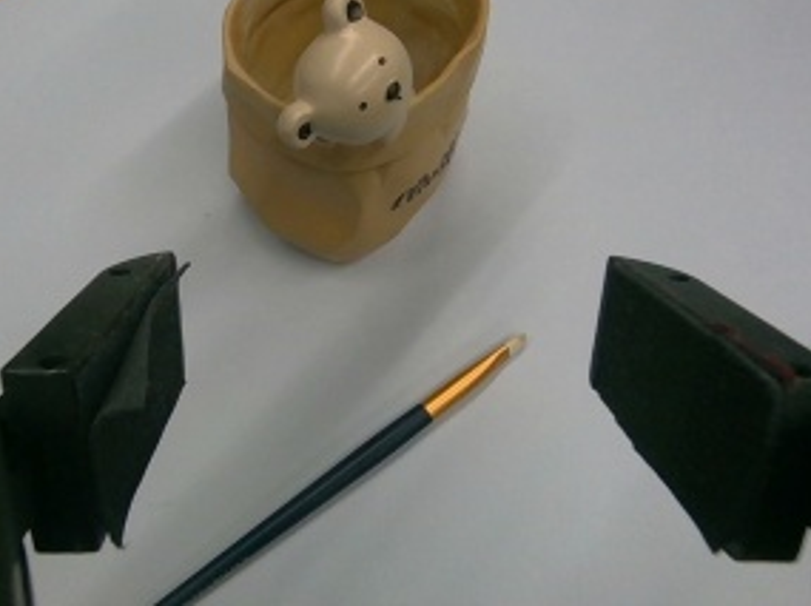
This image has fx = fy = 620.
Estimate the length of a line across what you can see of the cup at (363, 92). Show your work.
Real span ≈ 6.9 cm
Opposite edges: (223, 92), (468, 92)
Apparent span = 468 - 223 = 245 px
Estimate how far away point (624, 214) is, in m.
0.23
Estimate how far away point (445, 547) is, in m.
0.19
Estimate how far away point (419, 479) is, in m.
0.20
